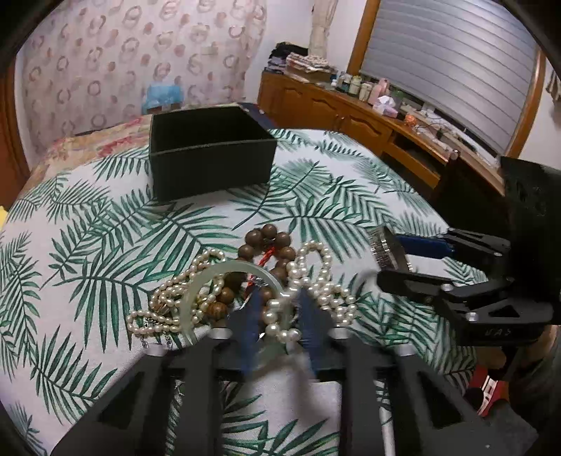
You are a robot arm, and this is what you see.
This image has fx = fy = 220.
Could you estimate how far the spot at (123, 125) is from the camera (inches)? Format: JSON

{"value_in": 35.7}

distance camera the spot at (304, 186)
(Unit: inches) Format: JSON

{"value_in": 10.2}

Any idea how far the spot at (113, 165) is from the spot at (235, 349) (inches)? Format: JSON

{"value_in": 11.7}

